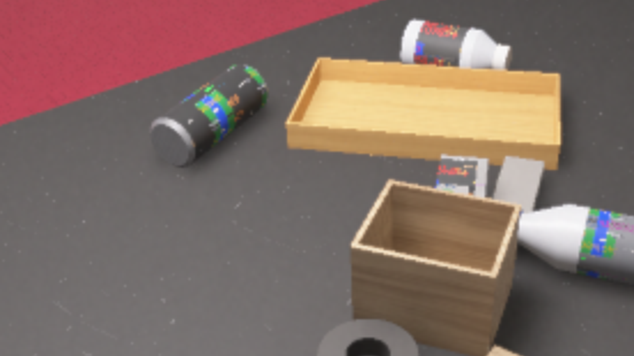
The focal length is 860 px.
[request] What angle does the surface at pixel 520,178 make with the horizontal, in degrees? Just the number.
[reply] 0
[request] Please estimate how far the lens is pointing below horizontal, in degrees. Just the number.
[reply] 34
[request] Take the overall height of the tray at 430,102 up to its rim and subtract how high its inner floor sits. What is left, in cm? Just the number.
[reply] 2.5
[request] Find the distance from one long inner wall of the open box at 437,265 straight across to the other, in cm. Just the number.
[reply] 8.0
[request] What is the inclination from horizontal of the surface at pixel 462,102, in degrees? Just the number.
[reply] 1
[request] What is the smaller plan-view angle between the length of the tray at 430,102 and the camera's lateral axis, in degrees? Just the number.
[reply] 13
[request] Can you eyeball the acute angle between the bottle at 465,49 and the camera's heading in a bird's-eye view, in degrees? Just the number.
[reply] 63
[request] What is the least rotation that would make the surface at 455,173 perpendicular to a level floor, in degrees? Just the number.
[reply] 90
